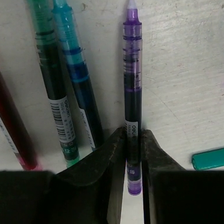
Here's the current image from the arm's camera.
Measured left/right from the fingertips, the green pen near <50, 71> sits 0.038 m left.
